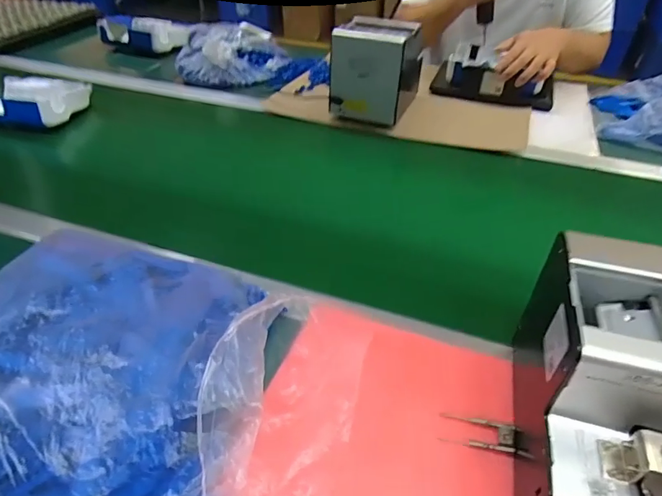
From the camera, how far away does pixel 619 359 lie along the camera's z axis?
0.26m

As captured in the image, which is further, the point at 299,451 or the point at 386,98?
the point at 386,98

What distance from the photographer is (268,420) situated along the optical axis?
37.7 centimetres

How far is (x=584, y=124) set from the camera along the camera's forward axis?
2.695ft

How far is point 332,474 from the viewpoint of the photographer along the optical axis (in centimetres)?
33.7

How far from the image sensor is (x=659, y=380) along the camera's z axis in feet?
0.84

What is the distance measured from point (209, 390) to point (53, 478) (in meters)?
0.12

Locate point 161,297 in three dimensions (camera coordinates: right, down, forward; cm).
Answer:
(-16.1, 4.7, 43.1)

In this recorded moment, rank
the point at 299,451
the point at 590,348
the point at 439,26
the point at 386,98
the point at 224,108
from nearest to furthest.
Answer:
the point at 590,348, the point at 299,451, the point at 386,98, the point at 224,108, the point at 439,26

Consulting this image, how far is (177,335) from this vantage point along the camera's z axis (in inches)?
15.10

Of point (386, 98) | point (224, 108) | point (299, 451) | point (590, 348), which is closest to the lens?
point (590, 348)

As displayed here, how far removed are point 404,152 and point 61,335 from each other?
0.60m

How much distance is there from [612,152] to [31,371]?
86.6cm

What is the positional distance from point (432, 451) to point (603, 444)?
0.12 metres

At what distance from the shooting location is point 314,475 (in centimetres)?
33.8

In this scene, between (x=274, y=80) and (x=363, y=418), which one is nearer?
(x=363, y=418)

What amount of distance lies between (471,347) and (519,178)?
16.26 inches

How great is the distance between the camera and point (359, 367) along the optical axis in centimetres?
39.8

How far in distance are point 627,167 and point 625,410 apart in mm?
584

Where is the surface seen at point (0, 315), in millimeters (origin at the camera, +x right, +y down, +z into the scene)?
(-280, 58, 384)

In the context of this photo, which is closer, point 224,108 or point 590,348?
point 590,348

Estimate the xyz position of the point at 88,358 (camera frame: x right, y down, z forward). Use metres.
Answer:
(-0.193, 0.088, 0.360)

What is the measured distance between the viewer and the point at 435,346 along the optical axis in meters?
0.41
